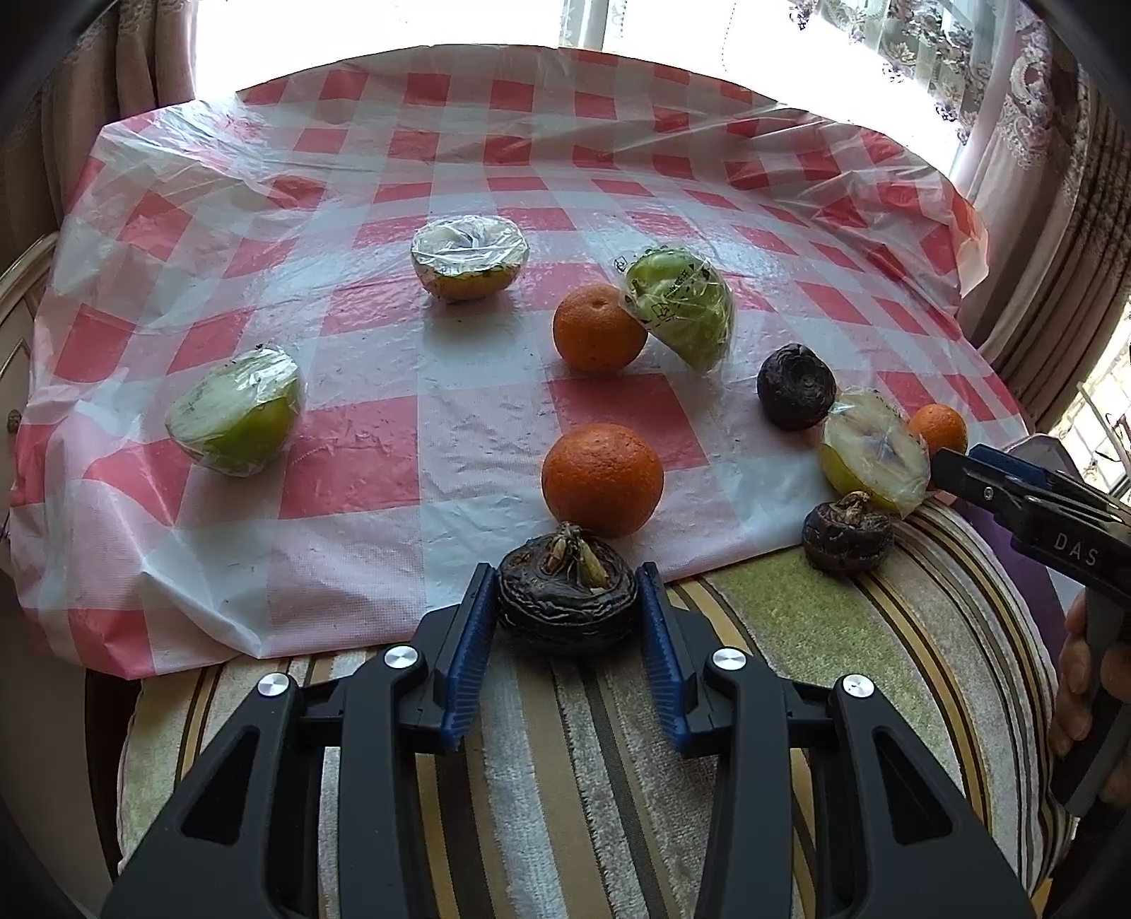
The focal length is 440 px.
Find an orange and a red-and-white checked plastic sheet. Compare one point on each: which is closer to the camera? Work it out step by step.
Orange: pixel (602, 476), depth: about 12.6 cm
Red-and-white checked plastic sheet: pixel (379, 476), depth: about 15.3 cm
Comparison: 12.6 < 15.3
Closer: orange
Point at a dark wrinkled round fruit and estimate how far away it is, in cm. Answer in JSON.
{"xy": [795, 381], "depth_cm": 18.2}
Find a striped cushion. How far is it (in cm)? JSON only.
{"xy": [563, 809], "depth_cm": 8.0}
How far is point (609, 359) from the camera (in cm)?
17.9
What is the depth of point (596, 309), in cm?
17.4
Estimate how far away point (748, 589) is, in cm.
13.4
